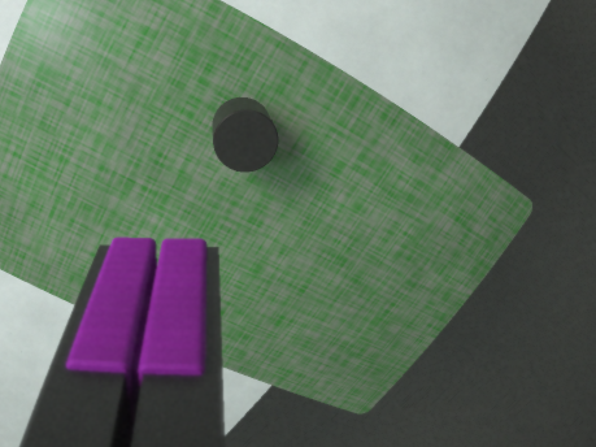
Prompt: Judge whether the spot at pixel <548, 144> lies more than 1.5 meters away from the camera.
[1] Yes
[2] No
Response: 2

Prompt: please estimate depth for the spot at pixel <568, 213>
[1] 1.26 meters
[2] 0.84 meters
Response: 1

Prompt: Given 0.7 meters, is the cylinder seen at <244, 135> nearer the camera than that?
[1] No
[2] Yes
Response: 2

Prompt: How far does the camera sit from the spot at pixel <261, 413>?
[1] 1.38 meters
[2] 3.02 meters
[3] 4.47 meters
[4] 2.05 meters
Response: 1

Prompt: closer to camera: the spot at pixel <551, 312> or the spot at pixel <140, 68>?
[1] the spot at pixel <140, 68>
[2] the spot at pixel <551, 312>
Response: 1

